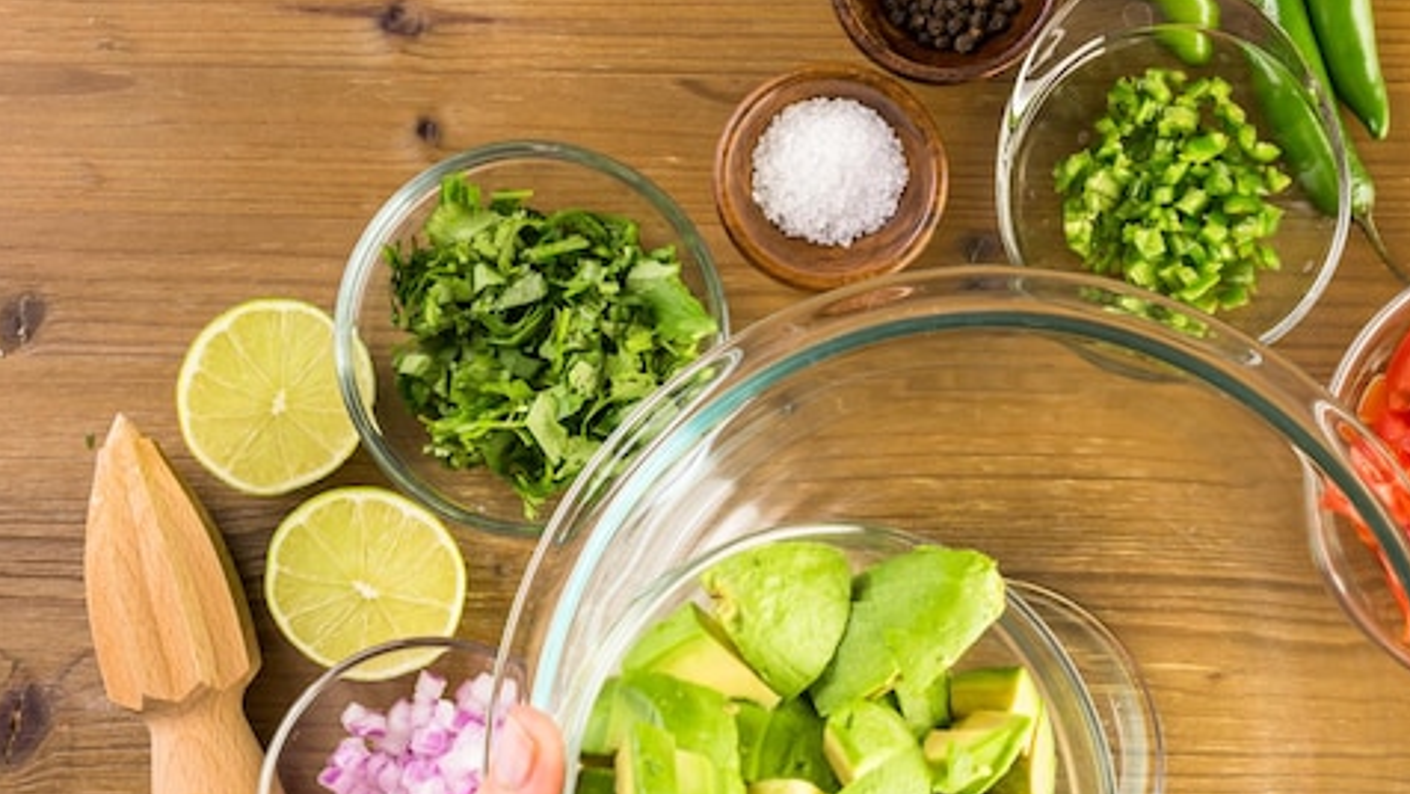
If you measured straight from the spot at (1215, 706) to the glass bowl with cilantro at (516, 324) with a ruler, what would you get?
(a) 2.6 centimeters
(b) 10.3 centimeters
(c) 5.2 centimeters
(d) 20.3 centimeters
d

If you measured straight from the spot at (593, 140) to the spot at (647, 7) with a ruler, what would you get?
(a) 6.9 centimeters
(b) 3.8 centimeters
b

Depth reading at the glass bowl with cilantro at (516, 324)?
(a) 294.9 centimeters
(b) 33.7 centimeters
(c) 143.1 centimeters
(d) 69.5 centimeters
d

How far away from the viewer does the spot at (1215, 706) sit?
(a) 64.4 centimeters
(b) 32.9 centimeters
a

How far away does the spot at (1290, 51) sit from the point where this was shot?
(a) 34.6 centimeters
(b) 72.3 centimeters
b

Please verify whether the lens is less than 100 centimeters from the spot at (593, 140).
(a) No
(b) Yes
b

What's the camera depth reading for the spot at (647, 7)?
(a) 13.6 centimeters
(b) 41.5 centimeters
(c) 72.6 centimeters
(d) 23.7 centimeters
c

